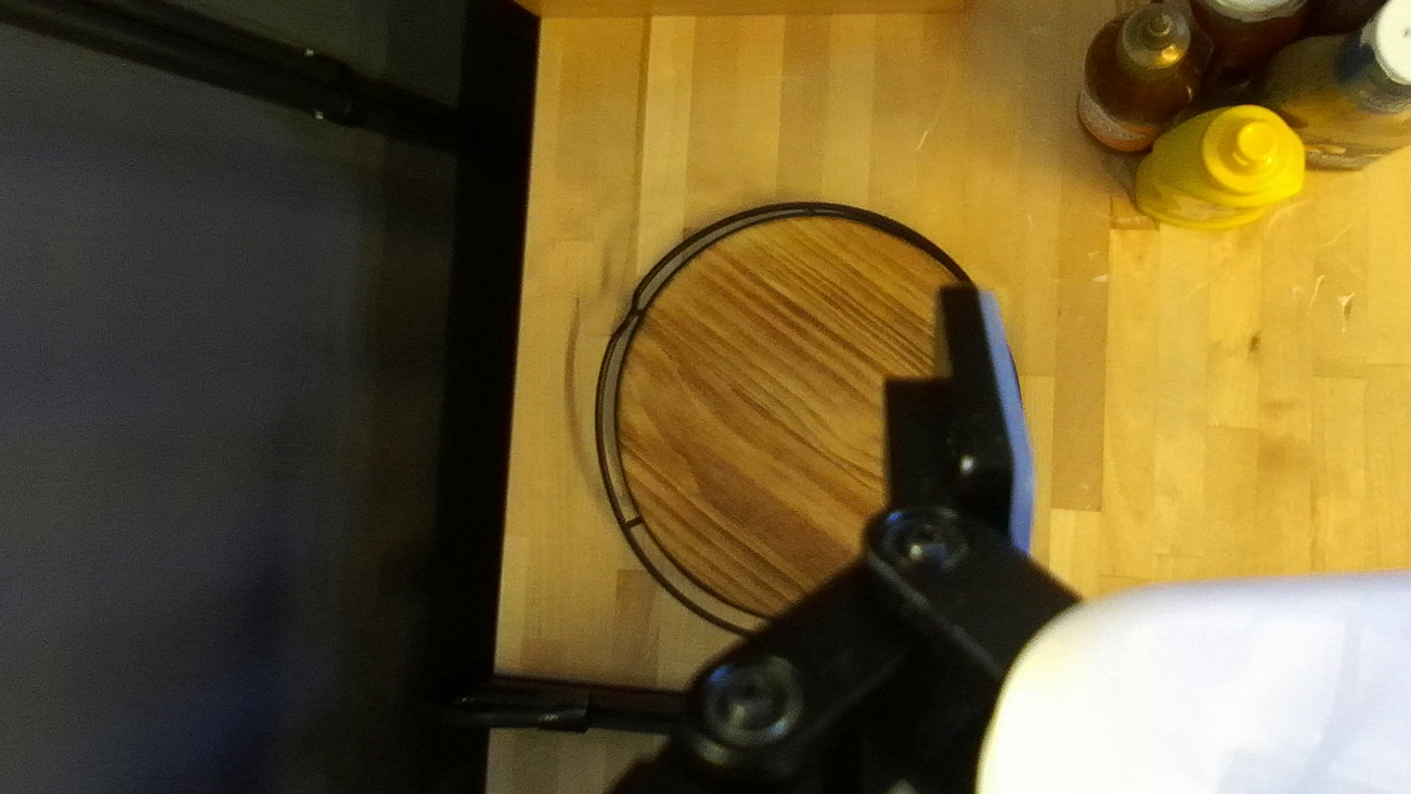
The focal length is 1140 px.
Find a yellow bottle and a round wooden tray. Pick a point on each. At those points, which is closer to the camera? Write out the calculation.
Yellow bottle: pixel (1222, 165), depth ≈ 51.7 cm
Round wooden tray: pixel (781, 316), depth ≈ 65.4 cm
Depths: 51.7 < 65.4
Answer: yellow bottle
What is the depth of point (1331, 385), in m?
0.63
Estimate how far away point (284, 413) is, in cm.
72.3
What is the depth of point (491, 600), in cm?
89.9
